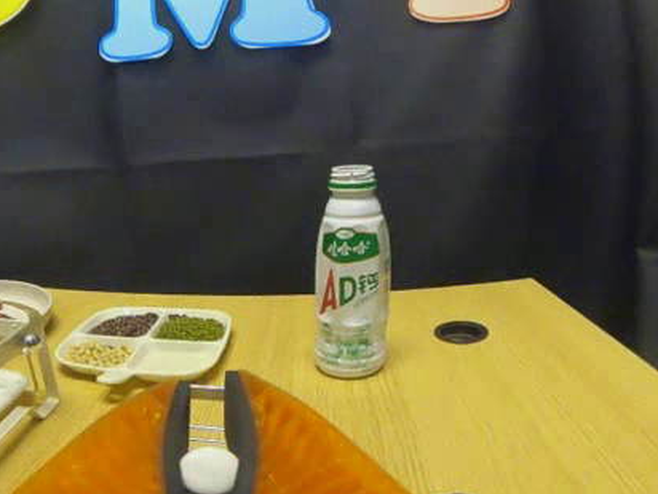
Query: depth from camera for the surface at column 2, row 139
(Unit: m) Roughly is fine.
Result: 0.67 meters
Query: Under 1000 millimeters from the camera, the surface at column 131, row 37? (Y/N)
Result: Y
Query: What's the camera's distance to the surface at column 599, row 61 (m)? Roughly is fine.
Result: 0.70 meters
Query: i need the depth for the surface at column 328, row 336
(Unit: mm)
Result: 431 millimeters
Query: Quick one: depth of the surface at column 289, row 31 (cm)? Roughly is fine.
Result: 68 centimeters
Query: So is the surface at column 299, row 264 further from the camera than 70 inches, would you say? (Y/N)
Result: N
